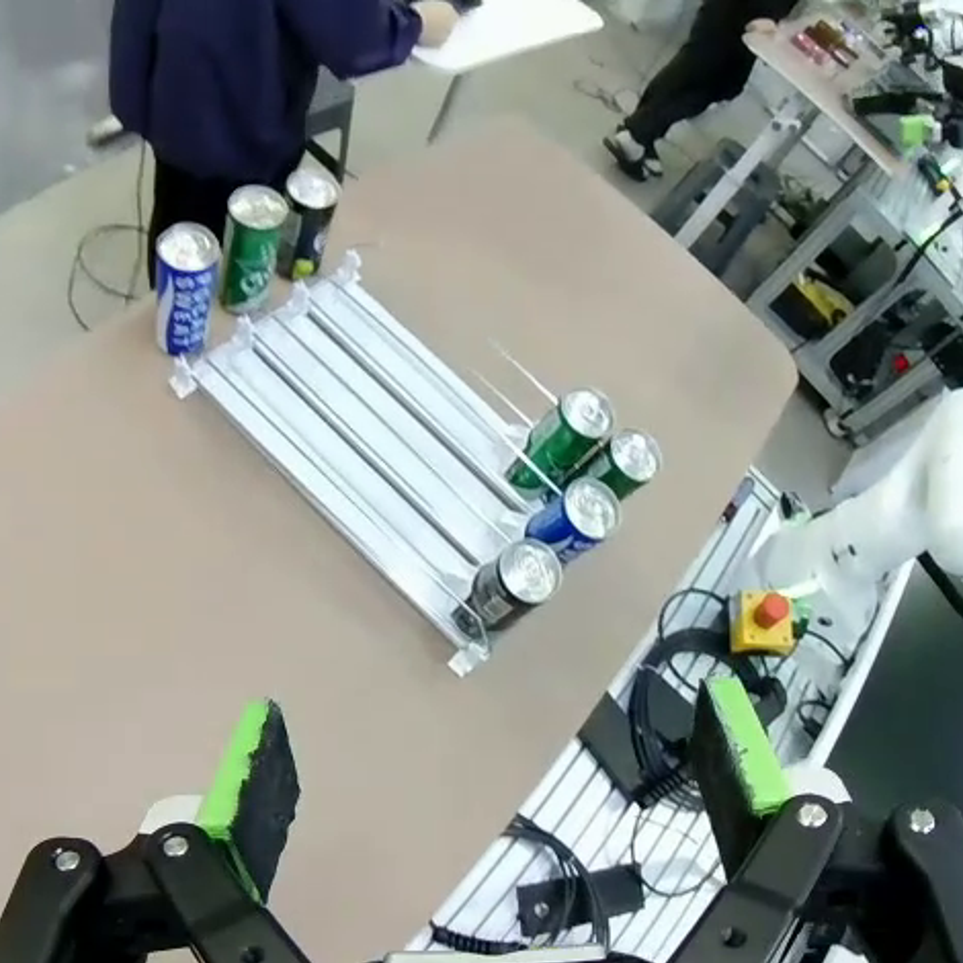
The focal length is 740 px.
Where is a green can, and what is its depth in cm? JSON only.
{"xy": [625, 462], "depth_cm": 60.7}
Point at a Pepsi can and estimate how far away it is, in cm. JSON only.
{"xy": [580, 521], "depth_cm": 57.0}
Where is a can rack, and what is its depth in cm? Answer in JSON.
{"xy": [375, 429], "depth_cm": 70.4}
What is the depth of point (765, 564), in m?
0.98
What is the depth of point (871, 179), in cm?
182.5
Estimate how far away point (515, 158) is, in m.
0.96
